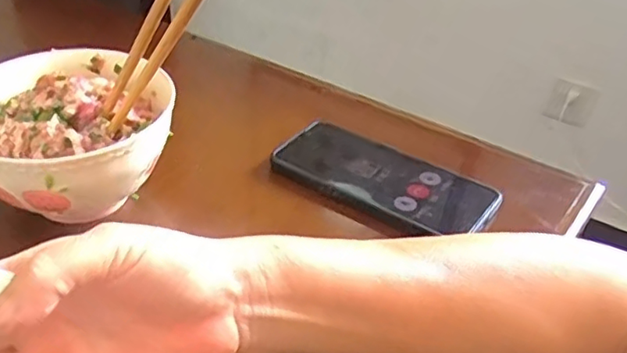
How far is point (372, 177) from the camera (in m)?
0.448
